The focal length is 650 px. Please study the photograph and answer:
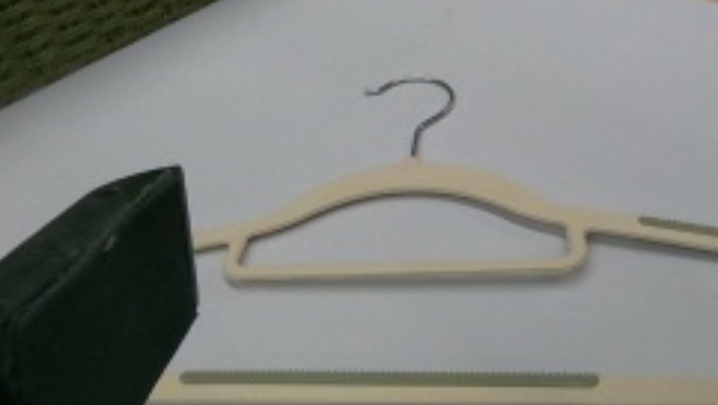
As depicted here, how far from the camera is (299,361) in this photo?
0.824ft

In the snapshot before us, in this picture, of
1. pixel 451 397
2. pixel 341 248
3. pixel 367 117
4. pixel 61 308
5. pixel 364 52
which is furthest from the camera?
pixel 364 52

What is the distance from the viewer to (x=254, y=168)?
0.343m

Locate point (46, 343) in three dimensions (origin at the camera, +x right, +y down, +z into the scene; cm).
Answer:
(-2.9, 1.3, 6.5)

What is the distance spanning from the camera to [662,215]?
267 millimetres

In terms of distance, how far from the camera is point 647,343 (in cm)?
22.6

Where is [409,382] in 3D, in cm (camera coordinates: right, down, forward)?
(1.9, 6.3, 23.2)

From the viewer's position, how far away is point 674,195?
274 mm

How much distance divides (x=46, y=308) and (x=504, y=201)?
0.240m

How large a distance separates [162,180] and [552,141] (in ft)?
0.854

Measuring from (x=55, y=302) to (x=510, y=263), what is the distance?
0.705 feet

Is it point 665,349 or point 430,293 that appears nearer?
point 665,349

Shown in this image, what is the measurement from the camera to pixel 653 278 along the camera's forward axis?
9.65 inches

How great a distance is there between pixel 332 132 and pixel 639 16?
0.210 m

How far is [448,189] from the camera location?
0.298m

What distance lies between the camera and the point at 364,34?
428mm

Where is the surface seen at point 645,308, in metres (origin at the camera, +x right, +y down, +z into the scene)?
(0.108, 0.040, 0.237)

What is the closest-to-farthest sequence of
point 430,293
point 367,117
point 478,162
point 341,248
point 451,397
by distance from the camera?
point 451,397
point 430,293
point 341,248
point 478,162
point 367,117

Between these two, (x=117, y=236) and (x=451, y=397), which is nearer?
(x=117, y=236)

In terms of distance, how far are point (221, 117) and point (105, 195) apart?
307 millimetres

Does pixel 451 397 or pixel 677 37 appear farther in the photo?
pixel 677 37

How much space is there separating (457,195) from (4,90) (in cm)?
30.4

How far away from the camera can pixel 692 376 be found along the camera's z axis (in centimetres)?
21.4
